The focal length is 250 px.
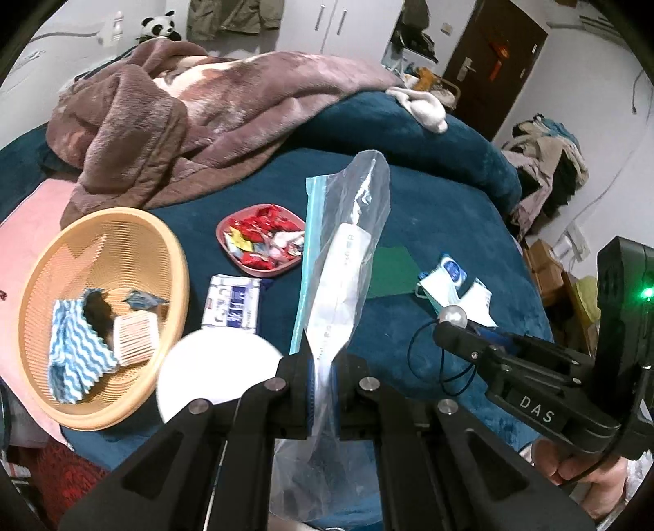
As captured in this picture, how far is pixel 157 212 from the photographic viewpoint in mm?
395

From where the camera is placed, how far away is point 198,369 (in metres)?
0.14

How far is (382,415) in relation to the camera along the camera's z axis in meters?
0.06

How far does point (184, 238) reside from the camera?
36.9 cm

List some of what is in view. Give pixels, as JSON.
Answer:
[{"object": "clear bag", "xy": [348, 245]}, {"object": "basket", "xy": [37, 286]}]

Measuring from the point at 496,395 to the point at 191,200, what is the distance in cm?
52.4

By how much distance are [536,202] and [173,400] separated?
1.81 m

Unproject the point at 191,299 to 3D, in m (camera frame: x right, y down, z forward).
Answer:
(-0.185, 0.038, 0.311)

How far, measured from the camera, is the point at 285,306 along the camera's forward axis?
33.8cm

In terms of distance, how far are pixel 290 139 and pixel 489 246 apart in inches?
23.19

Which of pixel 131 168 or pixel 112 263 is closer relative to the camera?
pixel 112 263

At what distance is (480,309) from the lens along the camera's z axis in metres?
0.37

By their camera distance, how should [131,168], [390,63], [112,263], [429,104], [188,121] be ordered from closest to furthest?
[112,263] < [131,168] < [188,121] < [429,104] < [390,63]

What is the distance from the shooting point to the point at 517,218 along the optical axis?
1277 mm

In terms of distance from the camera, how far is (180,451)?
0.04 meters

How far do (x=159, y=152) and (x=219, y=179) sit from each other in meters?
0.14

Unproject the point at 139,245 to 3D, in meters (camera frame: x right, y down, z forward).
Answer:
(-0.248, -0.035, 0.267)

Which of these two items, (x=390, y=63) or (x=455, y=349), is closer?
(x=455, y=349)
